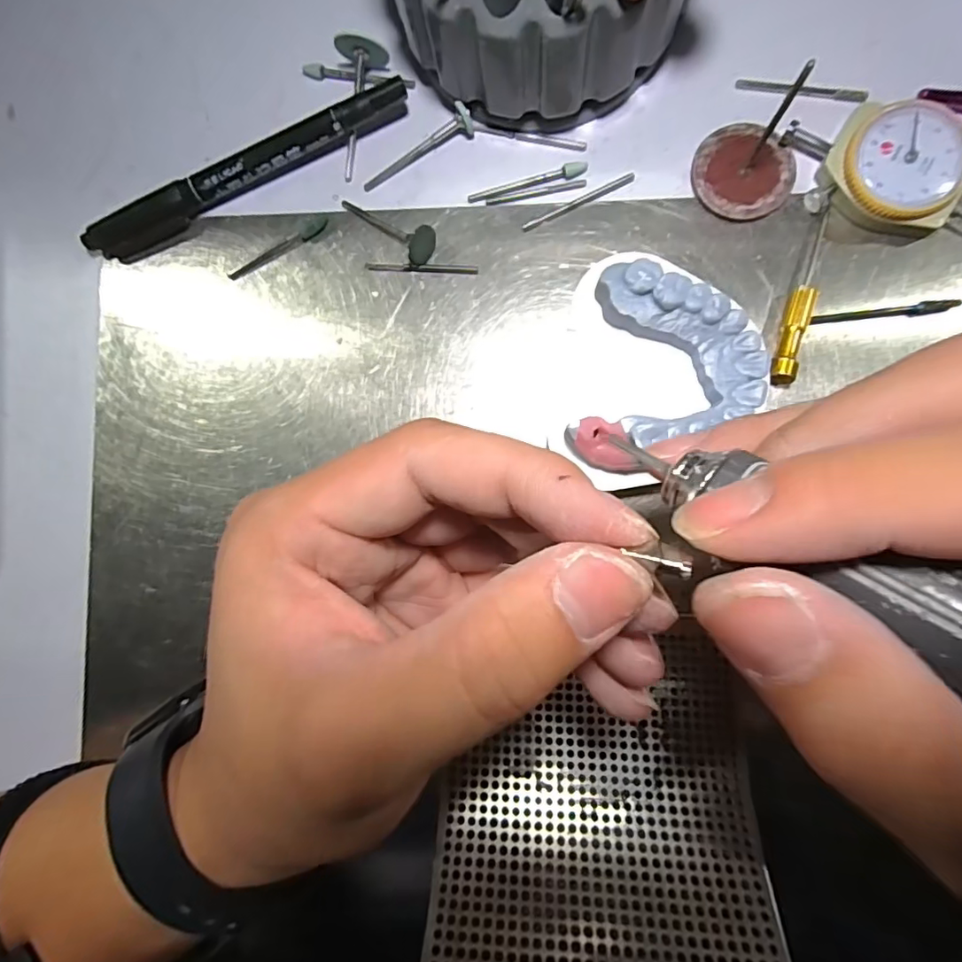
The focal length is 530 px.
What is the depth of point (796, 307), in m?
0.18
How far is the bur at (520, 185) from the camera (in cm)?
19.7
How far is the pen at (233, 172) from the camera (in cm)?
20.3
